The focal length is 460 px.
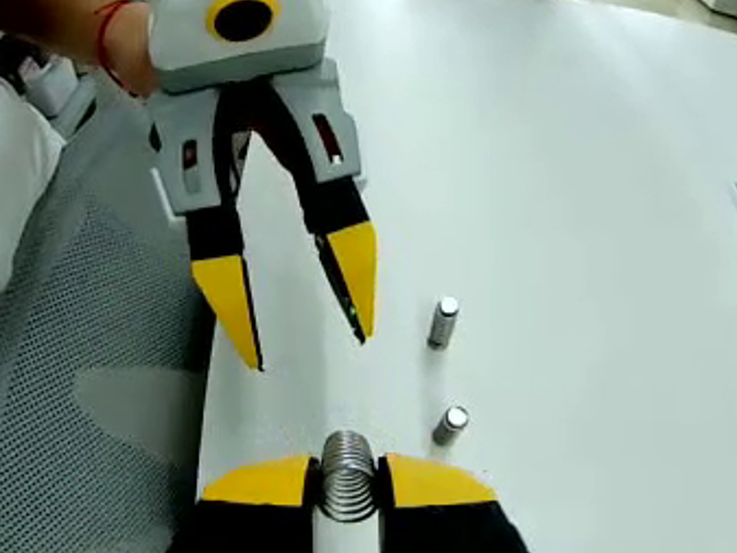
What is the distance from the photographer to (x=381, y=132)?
18.83 inches

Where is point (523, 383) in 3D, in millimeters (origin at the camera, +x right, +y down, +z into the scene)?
(116, 82, 327)

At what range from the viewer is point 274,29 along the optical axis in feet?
0.533

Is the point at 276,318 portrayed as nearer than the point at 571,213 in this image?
Yes

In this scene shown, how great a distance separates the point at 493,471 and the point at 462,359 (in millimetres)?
88

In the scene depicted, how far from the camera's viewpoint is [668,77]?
0.556m

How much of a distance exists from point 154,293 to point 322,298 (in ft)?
0.448

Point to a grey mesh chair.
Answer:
(71, 359)

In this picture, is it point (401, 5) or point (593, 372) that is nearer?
point (593, 372)

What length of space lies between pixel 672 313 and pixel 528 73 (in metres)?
0.364

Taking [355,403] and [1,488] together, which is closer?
[1,488]

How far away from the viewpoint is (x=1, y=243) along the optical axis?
7.53 inches

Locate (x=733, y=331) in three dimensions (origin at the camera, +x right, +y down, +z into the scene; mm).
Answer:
(347, 59, 336)

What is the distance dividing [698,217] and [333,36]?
53.8 cm

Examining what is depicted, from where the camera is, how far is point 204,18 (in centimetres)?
14.6

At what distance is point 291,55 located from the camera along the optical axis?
182mm

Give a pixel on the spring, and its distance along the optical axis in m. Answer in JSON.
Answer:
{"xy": [344, 471], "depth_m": 0.112}

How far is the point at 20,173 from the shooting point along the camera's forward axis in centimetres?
21.3

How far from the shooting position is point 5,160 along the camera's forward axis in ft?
0.638
